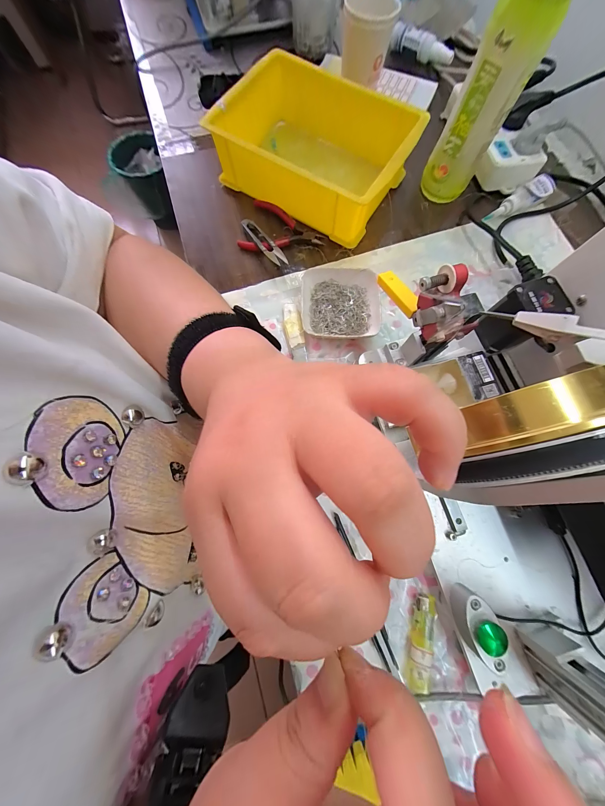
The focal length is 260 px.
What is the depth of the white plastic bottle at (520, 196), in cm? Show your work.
Edges: (486, 222), (553, 179)
Physical size: about 11.5 cm
Size in pixels = sqrt((553 - 486)^2 + (222 - 179)^2) = 80 px
Distance = focal length * physical size / size in pixels = 260 * 11.5 / 80 = 37.4 cm
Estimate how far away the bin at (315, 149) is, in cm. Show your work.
Edges: (221, 97), (396, 187)
Physical size: about 27.7 cm
Size in pixels = sqrt((396 - 221)^2 + (187 - 97)^2) = 197 px
Distance = focal length * physical size / size in pixels = 260 * 27.7 / 197 = 36.6 cm
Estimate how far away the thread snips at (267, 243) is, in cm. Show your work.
Edges: (242, 220), (286, 266)
Physical size: about 8.8 cm
Size in pixels = sqrt((286 - 242)^2 + (266 - 220)^2) = 64 px
Distance = focal length * physical size / size in pixels = 260 * 8.8 / 64 = 35.8 cm
